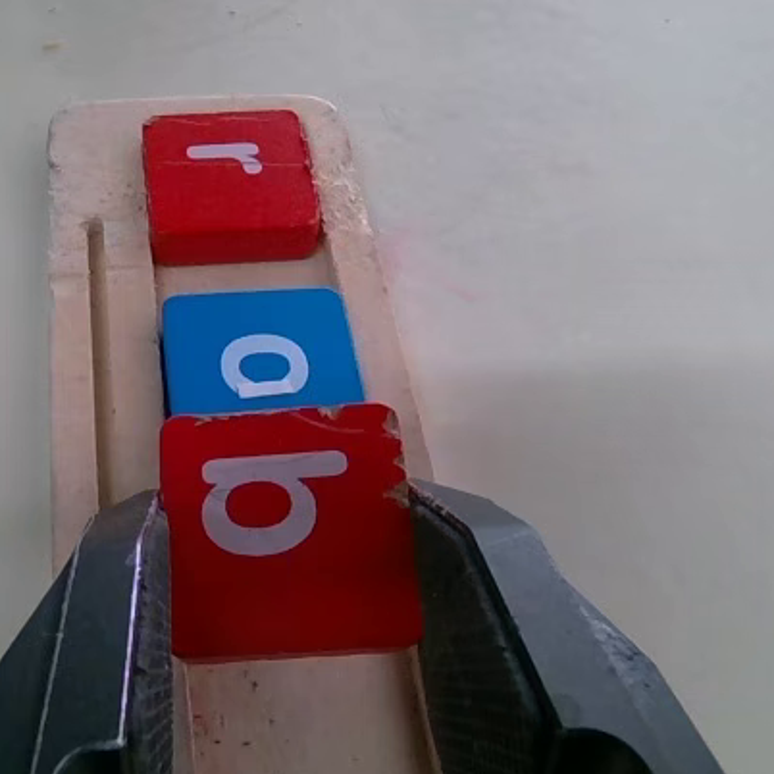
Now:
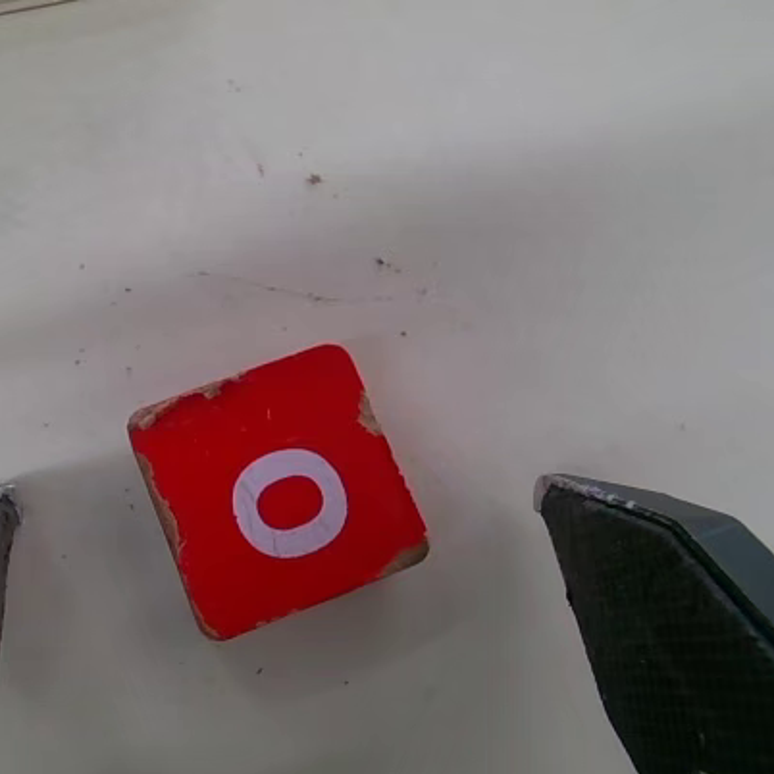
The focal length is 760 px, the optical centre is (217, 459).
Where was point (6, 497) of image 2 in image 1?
moved
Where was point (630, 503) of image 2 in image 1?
on the gripper
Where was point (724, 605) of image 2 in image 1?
on the gripper
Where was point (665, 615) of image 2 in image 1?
on the gripper
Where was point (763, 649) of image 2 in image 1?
on the gripper
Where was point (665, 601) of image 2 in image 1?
on the gripper
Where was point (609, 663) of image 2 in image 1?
on the gripper
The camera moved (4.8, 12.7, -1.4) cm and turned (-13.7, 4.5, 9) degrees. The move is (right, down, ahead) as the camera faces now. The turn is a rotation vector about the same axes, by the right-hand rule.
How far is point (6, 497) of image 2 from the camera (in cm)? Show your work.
In image 1: it moved, so can't triangulate
Depth ≈ 10.4 cm
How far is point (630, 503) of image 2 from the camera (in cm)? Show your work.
In image 1: it moves with the camera, so can't triangulate
Depth ≈ 8.1 cm
